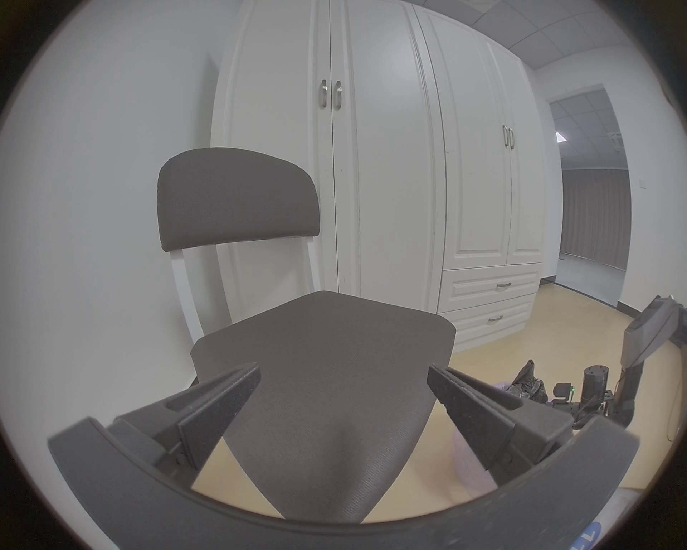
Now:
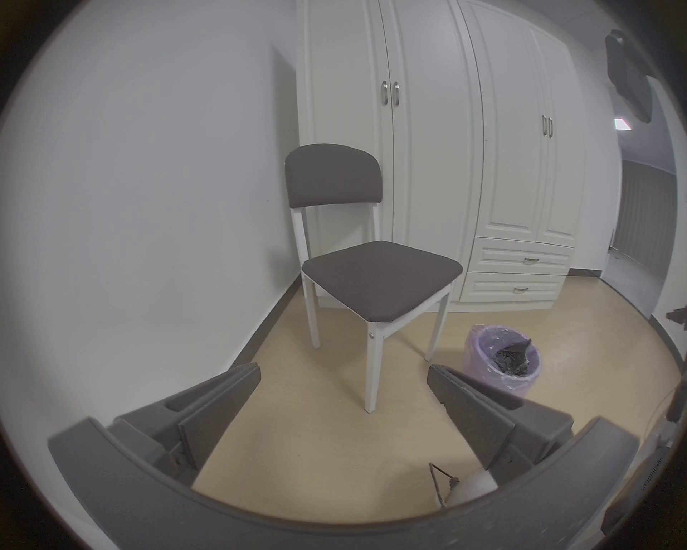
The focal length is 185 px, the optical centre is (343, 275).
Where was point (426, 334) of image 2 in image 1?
hidden
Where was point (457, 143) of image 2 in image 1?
[415, 155]
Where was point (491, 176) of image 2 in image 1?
[456, 195]
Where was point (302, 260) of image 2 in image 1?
[194, 338]
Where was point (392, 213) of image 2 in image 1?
[335, 250]
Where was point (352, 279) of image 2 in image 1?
[260, 400]
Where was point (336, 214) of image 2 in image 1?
[258, 256]
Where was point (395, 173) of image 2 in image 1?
[336, 195]
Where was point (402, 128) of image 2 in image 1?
[345, 136]
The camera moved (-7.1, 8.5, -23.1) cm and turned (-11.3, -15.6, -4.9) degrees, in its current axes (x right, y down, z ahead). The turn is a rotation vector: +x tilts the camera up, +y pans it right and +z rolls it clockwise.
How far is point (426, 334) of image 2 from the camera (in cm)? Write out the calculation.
Same point in image 1: hidden, so can't triangulate
Depth by eye: about 83.7 cm
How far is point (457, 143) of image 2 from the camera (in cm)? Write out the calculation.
Same point in image 1: (415, 155)
Lens distortion: too large to triangulate
Depth by eye: about 58.9 cm
